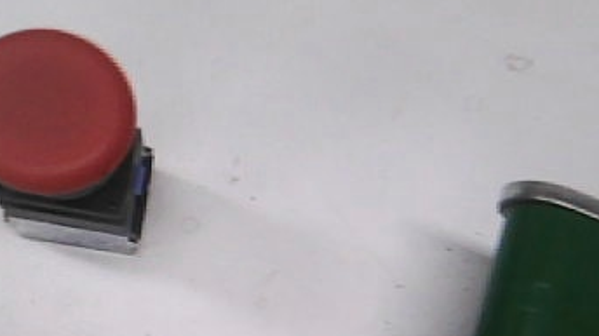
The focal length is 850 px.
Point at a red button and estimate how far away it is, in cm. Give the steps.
Pixel: (46, 112)
Edges: (45, 30), (45, 194)
Size in pixels = 194 − 30 = 164 px
Actual size ≈ 3.7 cm
Distance from the camera = focal length × actual size ÷ size in pixels = 850 × 3.7 ÷ 164 = 19.2 cm
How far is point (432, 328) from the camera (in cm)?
26.9
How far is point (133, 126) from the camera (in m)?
0.194
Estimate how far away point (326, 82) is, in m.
0.282
